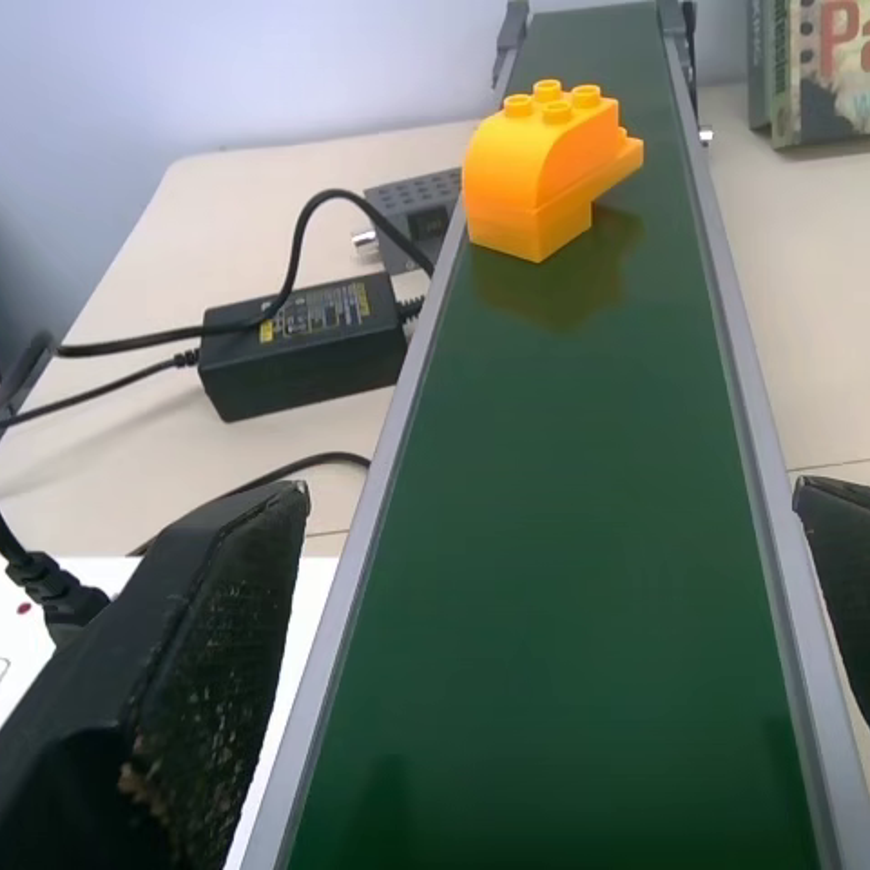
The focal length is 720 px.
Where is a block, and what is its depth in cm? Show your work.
Pixel: (550, 167)
Endpoints: (471, 239), (612, 98)
Apparent size = √((612 - 471)² + (239 - 98)²) = 199 px
Actual size ≈ 6.5 cm
Distance from the camera = focal length · actual size / apparent size = 720 · 6.5 / 199 = 23.5 cm
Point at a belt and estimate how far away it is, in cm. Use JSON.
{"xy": [586, 544], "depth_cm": 14.8}
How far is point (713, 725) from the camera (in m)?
0.118
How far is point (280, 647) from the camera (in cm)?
8.8
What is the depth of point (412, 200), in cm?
38.3
